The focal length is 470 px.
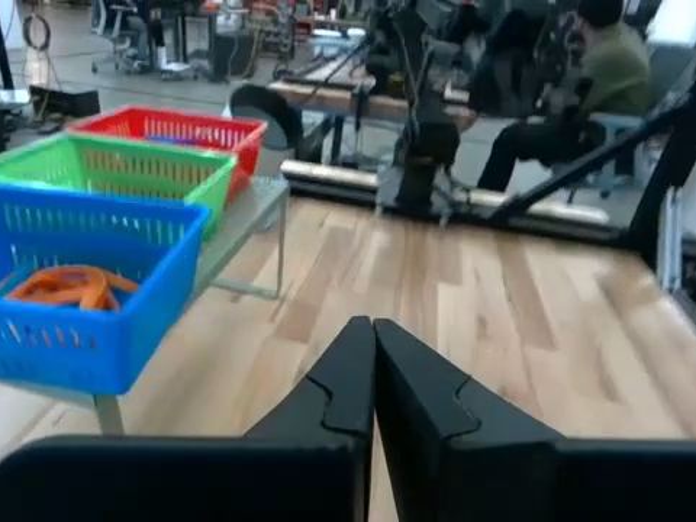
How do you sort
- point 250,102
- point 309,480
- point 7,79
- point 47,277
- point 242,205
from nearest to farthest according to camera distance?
point 309,480 → point 47,277 → point 242,205 → point 250,102 → point 7,79

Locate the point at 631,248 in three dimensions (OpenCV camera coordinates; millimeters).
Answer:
(452, -20, 766)

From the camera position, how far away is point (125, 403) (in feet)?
1.25

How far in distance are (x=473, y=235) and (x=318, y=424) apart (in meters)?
0.69

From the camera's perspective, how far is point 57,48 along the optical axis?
3843 millimetres

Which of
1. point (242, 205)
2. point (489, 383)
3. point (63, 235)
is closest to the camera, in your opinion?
point (63, 235)

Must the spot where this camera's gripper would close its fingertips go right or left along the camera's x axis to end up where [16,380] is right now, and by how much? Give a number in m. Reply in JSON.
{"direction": "left", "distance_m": 0.176}

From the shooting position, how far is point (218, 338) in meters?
0.46

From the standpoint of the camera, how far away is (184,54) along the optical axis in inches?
160.67

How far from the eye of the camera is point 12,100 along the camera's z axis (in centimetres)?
305.2

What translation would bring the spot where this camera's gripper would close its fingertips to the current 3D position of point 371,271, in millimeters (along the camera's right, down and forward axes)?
(24, -6, 488)

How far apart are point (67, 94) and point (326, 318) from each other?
353.6cm

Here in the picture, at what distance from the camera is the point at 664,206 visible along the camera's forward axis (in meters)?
0.74

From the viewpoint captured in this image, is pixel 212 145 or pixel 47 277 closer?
pixel 47 277

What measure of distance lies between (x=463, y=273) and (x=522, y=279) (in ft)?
0.25

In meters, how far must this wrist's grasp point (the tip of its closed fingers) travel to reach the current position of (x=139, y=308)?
0.15

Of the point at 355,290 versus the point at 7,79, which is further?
the point at 7,79

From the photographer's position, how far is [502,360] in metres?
0.48

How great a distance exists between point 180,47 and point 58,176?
167.49 inches

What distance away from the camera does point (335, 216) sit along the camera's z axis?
2.385ft

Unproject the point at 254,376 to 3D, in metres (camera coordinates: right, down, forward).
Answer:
(-0.085, 0.105, 0.423)

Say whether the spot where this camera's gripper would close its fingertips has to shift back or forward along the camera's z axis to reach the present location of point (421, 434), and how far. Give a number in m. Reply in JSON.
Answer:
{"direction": "back", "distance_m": 0.042}

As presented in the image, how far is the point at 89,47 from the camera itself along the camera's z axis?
4046mm

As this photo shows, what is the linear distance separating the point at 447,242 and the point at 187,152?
1.347ft

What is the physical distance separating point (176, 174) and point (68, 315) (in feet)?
0.74

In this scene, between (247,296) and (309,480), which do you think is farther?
(247,296)

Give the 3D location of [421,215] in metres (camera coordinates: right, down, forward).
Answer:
(0.117, -0.073, 0.764)
